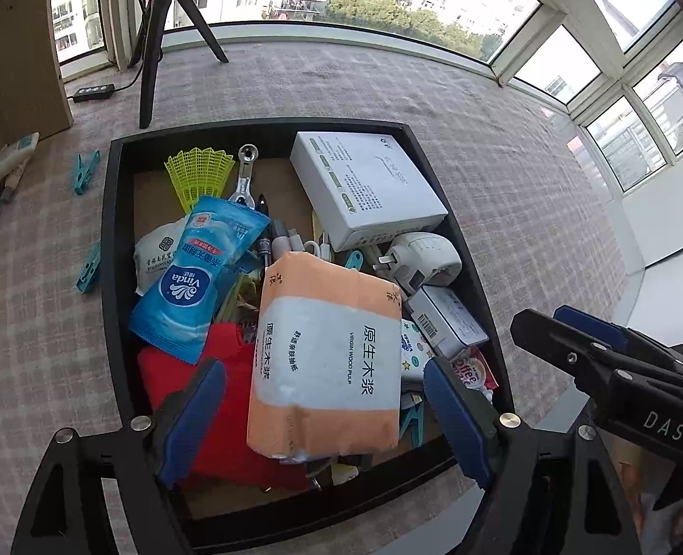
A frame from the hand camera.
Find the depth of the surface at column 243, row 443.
It's roughly 16.4 centimetres from the lens.

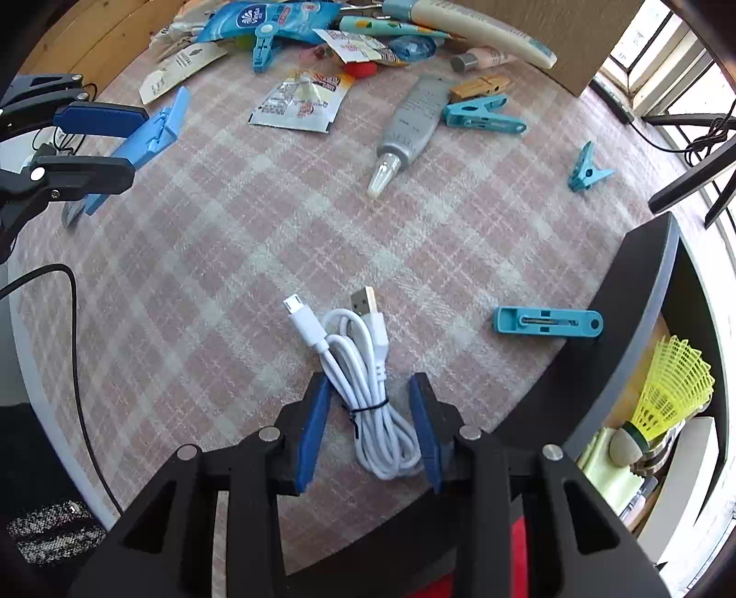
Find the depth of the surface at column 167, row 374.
It's roughly 13.6 centimetres from the lens.

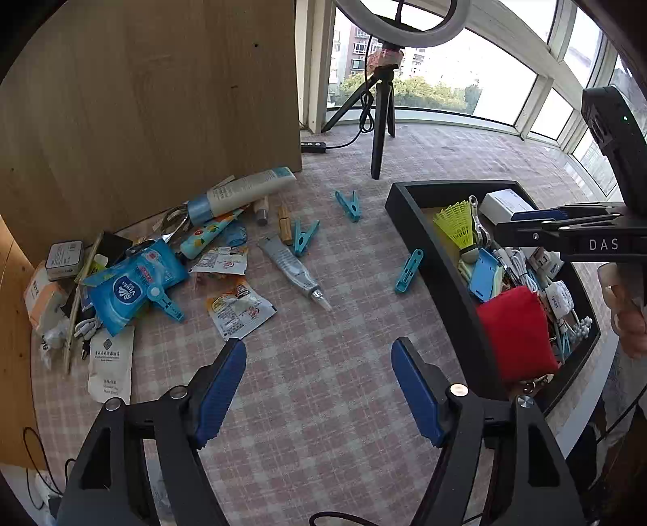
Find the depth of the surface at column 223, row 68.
It's roughly 21.0 centimetres from the lens.

